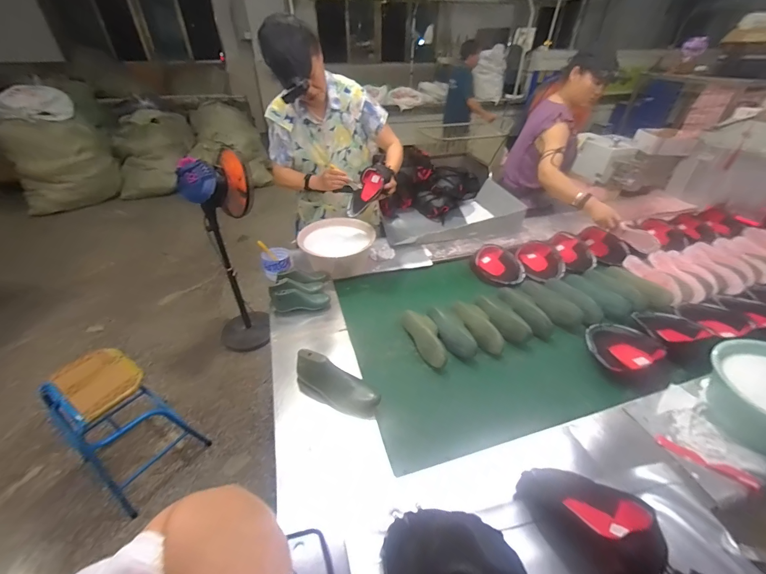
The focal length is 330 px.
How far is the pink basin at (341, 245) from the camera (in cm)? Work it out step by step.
Edges: (296, 239), (376, 238)
Physical size: about 33.8 cm
Size in pixels = sqrt((376 - 296)^2 + (239 - 238)^2) = 80 px
Distance = focal length * physical size / size in pixels = 330 * 33.8 / 80 = 139.4 cm
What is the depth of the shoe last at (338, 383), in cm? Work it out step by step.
Edges: (296, 363), (378, 404)
Physical size: about 23.8 cm
Size in pixels = sqrt((378 - 296)^2 + (404 - 363)^2) = 92 px
Distance = focal length * physical size / size in pixels = 330 * 23.8 / 92 = 85.4 cm
